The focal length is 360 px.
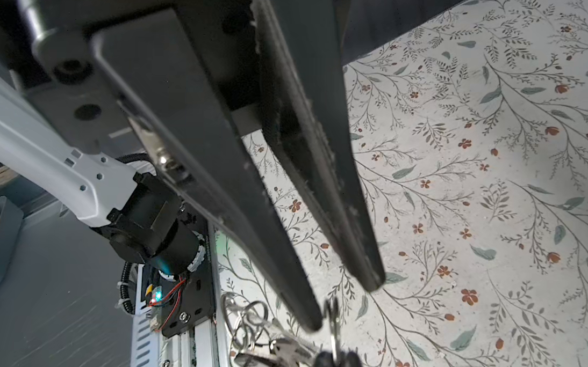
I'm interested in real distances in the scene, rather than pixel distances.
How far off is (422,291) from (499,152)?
0.656ft

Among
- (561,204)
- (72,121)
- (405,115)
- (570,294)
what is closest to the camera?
(72,121)

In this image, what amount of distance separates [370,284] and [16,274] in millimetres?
782

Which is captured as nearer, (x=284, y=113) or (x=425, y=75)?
(x=284, y=113)

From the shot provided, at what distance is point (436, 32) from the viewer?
621 mm

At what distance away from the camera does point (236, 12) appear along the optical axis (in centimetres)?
10.0

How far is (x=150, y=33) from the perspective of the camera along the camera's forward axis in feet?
0.281

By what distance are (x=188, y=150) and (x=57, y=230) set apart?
0.757 meters

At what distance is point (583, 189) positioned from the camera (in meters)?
0.365

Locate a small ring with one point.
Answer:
(332, 325)

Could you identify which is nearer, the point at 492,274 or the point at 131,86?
the point at 131,86

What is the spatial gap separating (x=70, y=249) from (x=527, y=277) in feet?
2.275

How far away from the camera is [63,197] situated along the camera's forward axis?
0.410m

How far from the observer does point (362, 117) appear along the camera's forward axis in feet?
1.880

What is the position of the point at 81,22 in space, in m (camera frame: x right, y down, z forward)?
(-0.046, -0.033, 0.084)

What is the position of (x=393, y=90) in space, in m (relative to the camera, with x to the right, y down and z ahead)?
(0.167, -0.147, 0.583)

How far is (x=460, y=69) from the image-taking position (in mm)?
544

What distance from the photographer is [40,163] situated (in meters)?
0.385
